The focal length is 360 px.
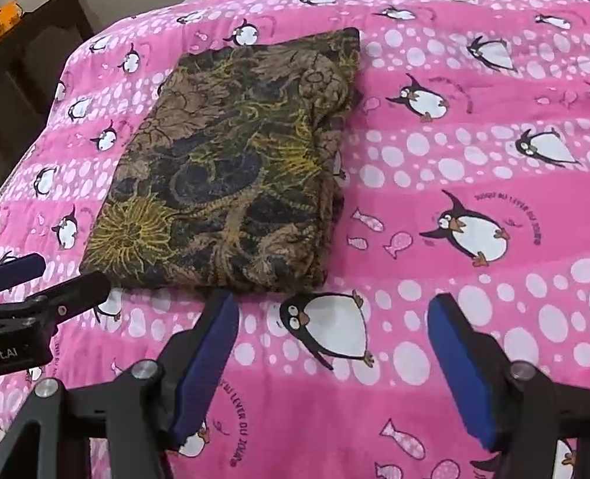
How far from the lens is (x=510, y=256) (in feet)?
0.586

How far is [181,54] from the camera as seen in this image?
0.407 m

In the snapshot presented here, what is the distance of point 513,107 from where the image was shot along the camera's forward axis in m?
0.246

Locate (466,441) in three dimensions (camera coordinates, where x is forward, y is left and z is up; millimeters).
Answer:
(135, -75, -96)

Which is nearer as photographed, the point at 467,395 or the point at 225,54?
the point at 467,395

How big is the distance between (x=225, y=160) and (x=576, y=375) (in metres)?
0.260

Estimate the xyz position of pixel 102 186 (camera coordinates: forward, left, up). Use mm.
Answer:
(353, 212, 53)

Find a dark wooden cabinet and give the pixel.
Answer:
(12,81)

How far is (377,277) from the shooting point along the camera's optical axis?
0.204 m

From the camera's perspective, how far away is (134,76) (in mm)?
429

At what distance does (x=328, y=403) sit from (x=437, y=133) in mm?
206

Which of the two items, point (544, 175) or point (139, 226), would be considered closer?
point (544, 175)

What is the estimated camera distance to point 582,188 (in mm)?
186

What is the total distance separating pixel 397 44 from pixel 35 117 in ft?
7.213

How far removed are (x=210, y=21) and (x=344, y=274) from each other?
391mm

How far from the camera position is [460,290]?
180mm

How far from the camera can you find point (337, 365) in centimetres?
18.0

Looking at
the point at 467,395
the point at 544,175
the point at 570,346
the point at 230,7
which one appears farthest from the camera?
the point at 230,7
